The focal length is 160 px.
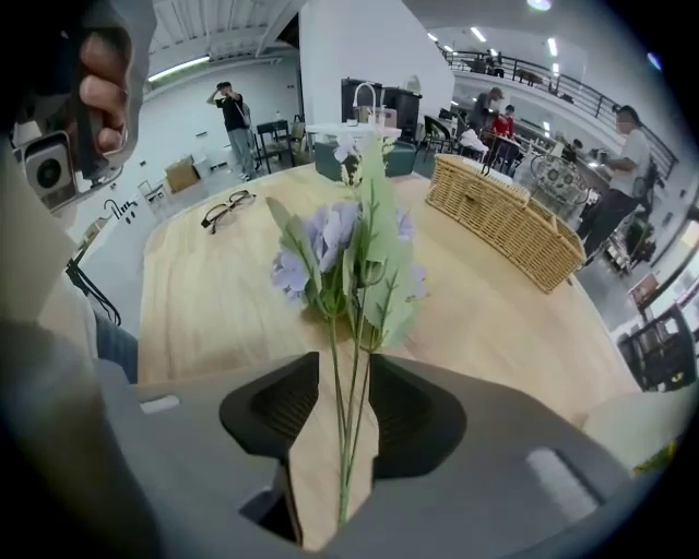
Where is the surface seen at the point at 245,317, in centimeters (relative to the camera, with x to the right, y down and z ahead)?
(-10.9, 4.5, 15.7)

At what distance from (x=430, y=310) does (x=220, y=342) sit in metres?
0.23

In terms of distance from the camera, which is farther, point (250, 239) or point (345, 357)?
point (250, 239)

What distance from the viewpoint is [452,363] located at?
0.430 ft

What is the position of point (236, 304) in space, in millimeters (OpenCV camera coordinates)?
(-127, 34, 166)

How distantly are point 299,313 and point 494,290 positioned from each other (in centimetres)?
25.1

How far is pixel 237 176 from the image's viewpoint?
2725mm

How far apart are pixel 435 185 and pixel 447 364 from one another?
318 mm

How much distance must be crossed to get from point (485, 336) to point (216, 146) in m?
5.60

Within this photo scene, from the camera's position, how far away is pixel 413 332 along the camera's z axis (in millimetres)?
153

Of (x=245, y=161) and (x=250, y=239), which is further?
(x=245, y=161)

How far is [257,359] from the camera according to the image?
0.427 ft

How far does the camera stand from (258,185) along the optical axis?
0.38m

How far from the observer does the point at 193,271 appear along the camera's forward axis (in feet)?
0.64

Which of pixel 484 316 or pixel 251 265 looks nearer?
pixel 484 316

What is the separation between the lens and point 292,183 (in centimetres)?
37.3

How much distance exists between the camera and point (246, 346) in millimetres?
137

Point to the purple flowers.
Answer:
(350, 251)
